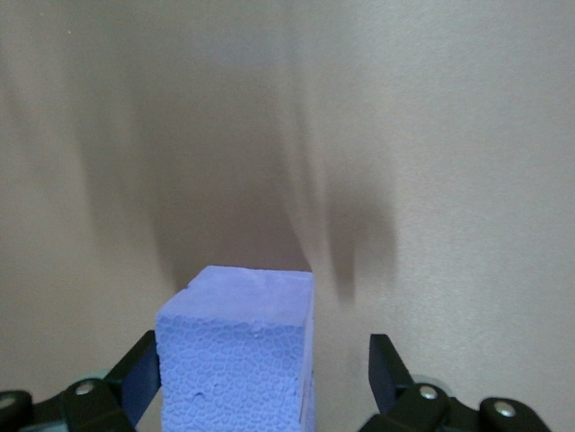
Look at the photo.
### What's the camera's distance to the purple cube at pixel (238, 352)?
approx. 12.6 cm

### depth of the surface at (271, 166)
approx. 17.3 cm

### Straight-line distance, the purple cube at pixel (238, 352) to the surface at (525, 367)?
approx. 14.7 cm

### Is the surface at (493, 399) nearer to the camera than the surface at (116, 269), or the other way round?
the surface at (493, 399)

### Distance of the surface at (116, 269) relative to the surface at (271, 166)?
approx. 10.7 cm

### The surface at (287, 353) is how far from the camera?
approx. 12.3 cm

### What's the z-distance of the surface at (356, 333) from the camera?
approx. 18.3 cm

